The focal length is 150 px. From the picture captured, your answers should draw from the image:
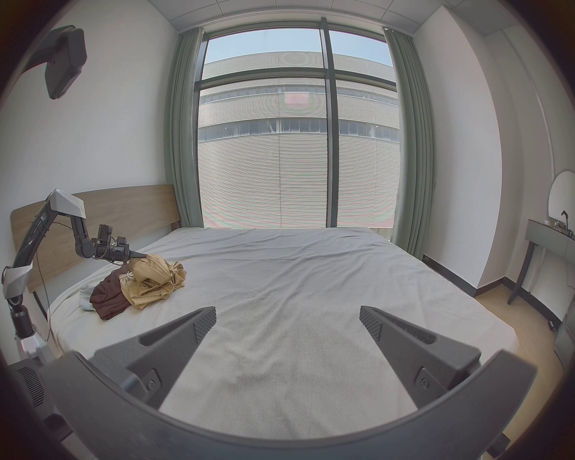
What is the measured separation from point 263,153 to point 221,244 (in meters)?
0.984

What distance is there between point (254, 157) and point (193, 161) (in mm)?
623

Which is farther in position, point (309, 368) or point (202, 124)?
point (202, 124)

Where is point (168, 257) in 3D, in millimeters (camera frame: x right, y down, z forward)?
(-736, 170, 816)

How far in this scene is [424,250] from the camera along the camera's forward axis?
1375 millimetres

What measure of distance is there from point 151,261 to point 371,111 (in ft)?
6.900

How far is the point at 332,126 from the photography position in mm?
1261

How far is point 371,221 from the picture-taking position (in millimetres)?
1501

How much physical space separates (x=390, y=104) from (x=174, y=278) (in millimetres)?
2357

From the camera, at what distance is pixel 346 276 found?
647 mm

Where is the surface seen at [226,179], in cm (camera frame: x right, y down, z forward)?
(-63.1, -52.4, 151.7)

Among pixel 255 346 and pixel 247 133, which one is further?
pixel 247 133

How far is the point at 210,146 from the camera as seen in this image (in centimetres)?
143.1

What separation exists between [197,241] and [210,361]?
0.994 meters

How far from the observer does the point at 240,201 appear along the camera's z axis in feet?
5.162

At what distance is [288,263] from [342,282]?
0.292 meters

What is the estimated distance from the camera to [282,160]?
147.6cm

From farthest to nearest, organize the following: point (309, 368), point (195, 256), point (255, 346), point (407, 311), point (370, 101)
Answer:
point (370, 101)
point (195, 256)
point (407, 311)
point (255, 346)
point (309, 368)

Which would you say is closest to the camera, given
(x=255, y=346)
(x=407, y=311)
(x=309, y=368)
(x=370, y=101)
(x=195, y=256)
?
(x=309, y=368)

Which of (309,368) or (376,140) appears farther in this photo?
(376,140)

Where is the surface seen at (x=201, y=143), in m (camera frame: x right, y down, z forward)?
(-0.933, -0.942, 1.420)

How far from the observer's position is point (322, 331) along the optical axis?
0.378 metres

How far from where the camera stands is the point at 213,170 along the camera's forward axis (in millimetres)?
1493
